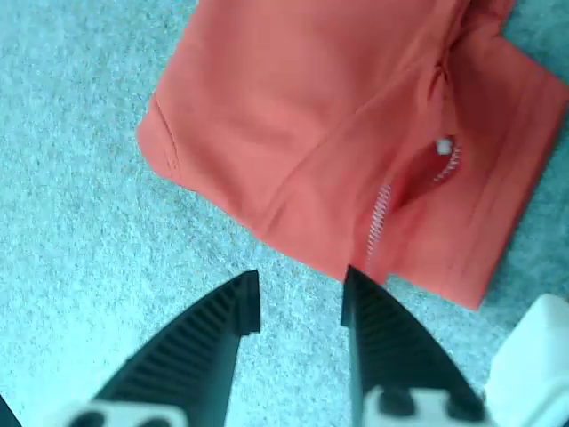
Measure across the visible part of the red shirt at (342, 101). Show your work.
Real size: about 20.5 cm
Edges: (187, 28), (531, 190)
Apparent size = sqrt((531 - 187)^2 + (190 - 28)^2) = 380 px
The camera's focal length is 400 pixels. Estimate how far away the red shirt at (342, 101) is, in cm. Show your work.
Depth = focal length * real size / apparent size = 400 * 20.5 / 380 = 21.6 cm
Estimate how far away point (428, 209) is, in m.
0.197
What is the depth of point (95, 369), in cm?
37.6
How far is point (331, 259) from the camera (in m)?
0.209
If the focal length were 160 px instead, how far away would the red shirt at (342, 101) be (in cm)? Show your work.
Depth = focal length * real size / apparent size = 160 * 20.5 / 380 = 8.6 cm
